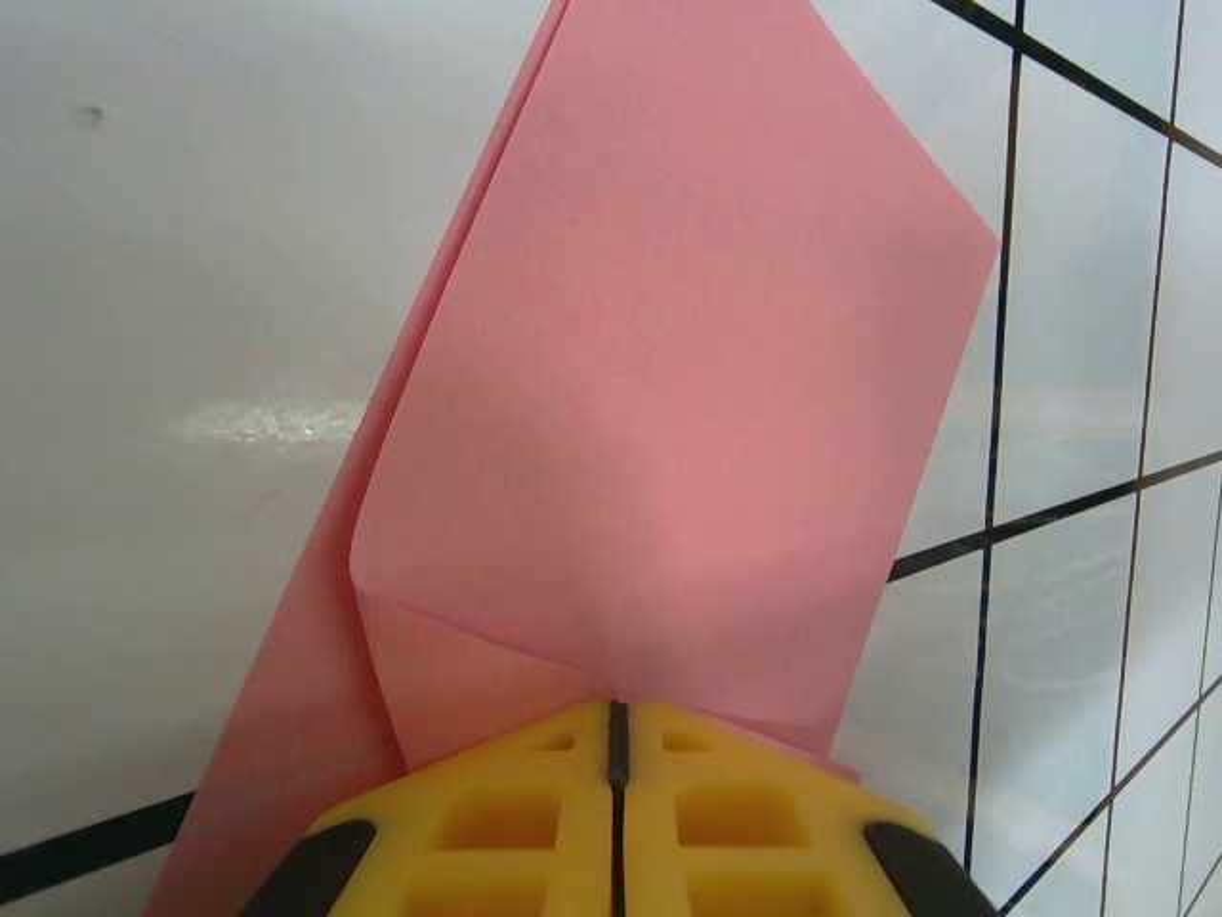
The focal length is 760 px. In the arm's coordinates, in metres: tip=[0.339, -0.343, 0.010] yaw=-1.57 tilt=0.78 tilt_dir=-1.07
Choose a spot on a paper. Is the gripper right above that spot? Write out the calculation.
Paper: pixel (640, 459)
Where the gripper would land: (604, 730)
Error right in the image ≈ 0.005 m
Error up in the image ≈ 0.034 m
Image right, in the arm's axes = (cos(yaw), sin(yaw)) = (cos(-1.57), sin(-1.57)) = (0.001, -1.000)
Image up, in the arm's axes = (-sin(yaw), cos(yaw)) = (1.000, 0.001)
Move = error right · image right + error up · image up = 0.005 · (0.001, -1.000) + 0.034 · (1.000, 0.001) = (0.034, -0.005) m
Goal = tip + move = (0.339, -0.343) + (0.034, -0.005) = (0.373, -0.348) m
Distance to move = √(0.034² + (-0.005)²) = 0.034 m
Lined up (within 0.02 m)? 0.034 ≥ 0.02, so no
